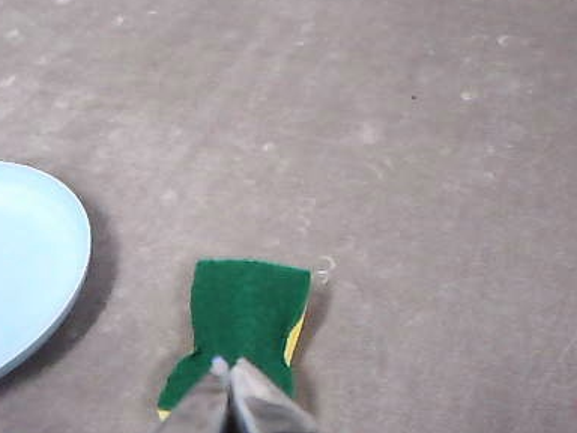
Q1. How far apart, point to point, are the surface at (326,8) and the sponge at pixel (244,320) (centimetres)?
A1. 39 centimetres

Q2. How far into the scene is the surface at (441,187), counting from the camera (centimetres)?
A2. 48 centimetres

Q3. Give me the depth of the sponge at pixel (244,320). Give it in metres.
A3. 0.36 metres

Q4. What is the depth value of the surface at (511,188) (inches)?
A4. 19 inches

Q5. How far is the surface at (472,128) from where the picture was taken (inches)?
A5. 20 inches

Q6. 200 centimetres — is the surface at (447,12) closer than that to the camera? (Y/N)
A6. Y

